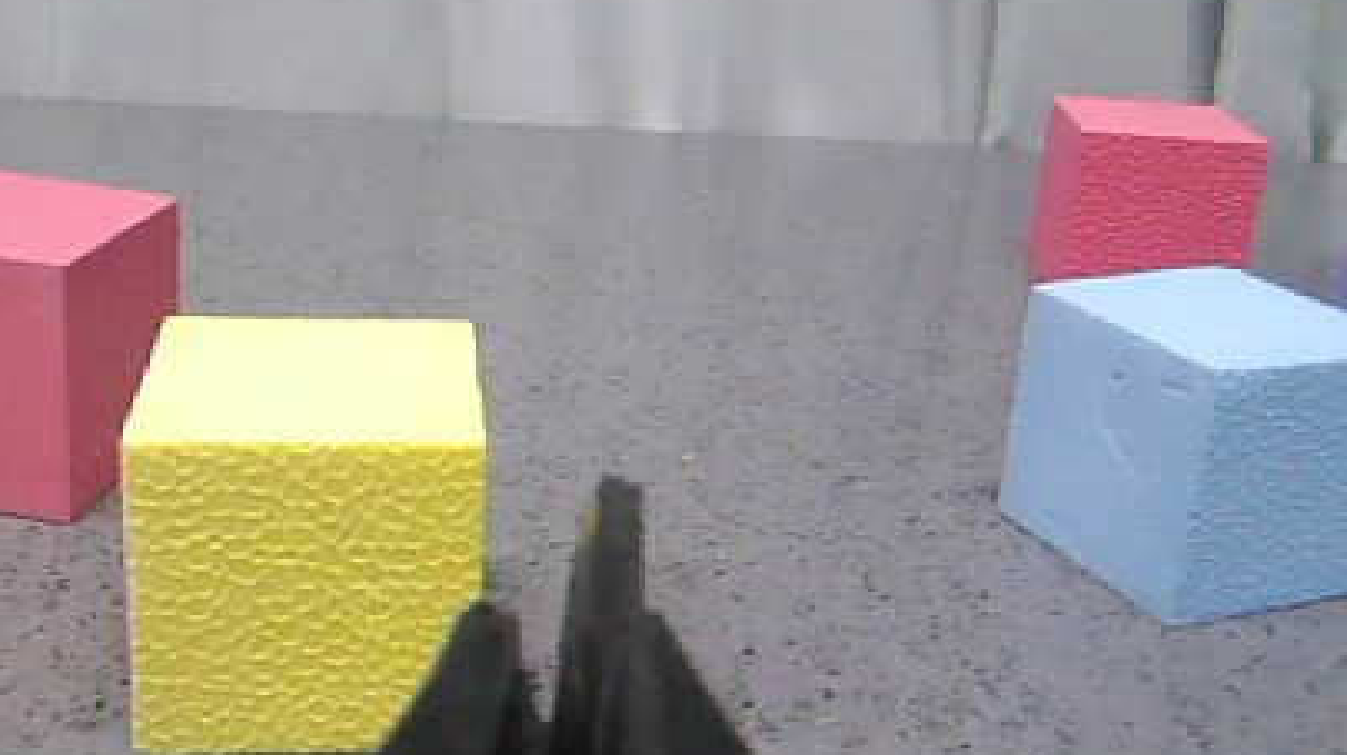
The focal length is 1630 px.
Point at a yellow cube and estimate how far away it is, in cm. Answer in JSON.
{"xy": [304, 453], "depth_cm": 26.8}
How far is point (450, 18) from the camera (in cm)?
77.3
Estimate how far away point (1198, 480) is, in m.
0.337
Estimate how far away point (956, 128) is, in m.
0.794
